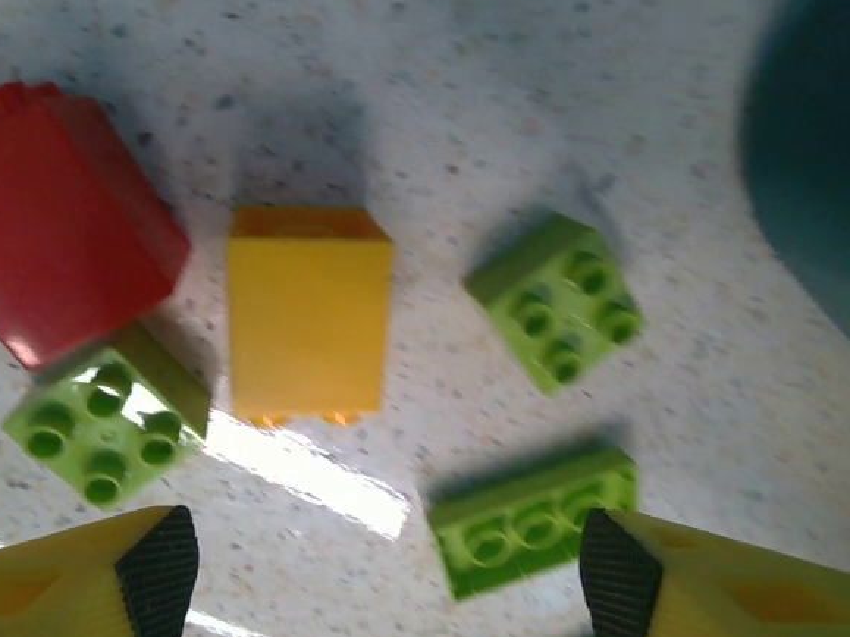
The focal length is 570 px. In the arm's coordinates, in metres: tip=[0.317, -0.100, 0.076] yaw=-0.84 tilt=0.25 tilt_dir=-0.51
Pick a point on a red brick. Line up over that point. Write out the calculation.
Red brick: at (43, 241)
Where the gripper would land: (352, 428)
Offset right in the image ≈ -0.053 m
Offset up in the image ≈ 0.045 m
Image right, in the arm's axes = (cos(yaw), sin(yaw)) = (cos(-0.84), sin(-0.84)) = (0.667, -0.745)
Image up, in the arm's axes = (-sin(yaw), cos(yaw)) = (0.745, 0.667)
Move = offset right × image right + offset up × image up = -0.053 × (0.667, -0.745) + 0.045 × (0.745, 0.667) = (-0.002, 0.070) m
Target = tip + move = (0.317, -0.100) + (-0.002, 0.070) = (0.315, -0.030) m
Distance to move = √((-0.002)² + 0.070²) = 0.070 m
Lined up before the move (within 0.02 m)? 0.070 ≥ 0.02, so no
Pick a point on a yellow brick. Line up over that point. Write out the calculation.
Yellow brick: at (310, 311)
Where the gripper would land: (352, 428)
Offset right in the image ≈ -0.007 m
Offset up in the image ≈ 0.028 m
Image right, in the arm's axes = (cos(yaw), sin(yaw)) = (cos(-0.84), sin(-0.84)) = (0.667, -0.745)
Image up, in the arm's axes = (-sin(yaw), cos(yaw)) = (0.745, 0.667)
Move = offset right × image right + offset up × image up = -0.007 × (0.667, -0.745) + 0.028 × (0.745, 0.667) = (0.016, 0.024) m
Target = tip + move = (0.317, -0.100) + (0.016, 0.024) = (0.333, -0.076) m
Distance to move = √(0.016² + 0.024²) = 0.029 m
Lined up before the move (within 0.02 m)? 0.029 ≥ 0.02, so no
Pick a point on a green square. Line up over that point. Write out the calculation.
Green square: at (104, 417)
Where the gripper would land: (352, 428)
Offset right in the image ≈ -0.051 m
Offset up in the image ≈ 0.004 m
Image right, in the arm's axes = (cos(yaw), sin(yaw)) = (cos(-0.84), sin(-0.84)) = (0.667, -0.745)
Image up, in the arm's axes = (-sin(yaw), cos(yaw)) = (0.745, 0.667)
Move = offset right × image right + offset up × image up = -0.051 × (0.667, -0.745) + 0.004 × (0.745, 0.667) = (-0.031, 0.041) m
Target = tip + move = (0.317, -0.100) + (-0.031, 0.041) = (0.286, -0.059) m
Distance to move = √((-0.031)² + 0.041²) = 0.051 m
Lined up before the move (within 0.02 m)? 0.051 ≥ 0.02, so no
